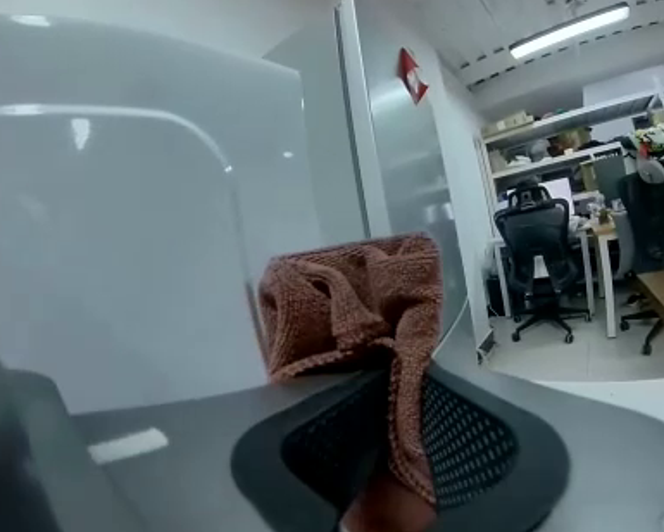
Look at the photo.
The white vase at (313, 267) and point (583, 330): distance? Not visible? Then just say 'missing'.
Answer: missing
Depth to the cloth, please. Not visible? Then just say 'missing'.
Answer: 0.10 meters
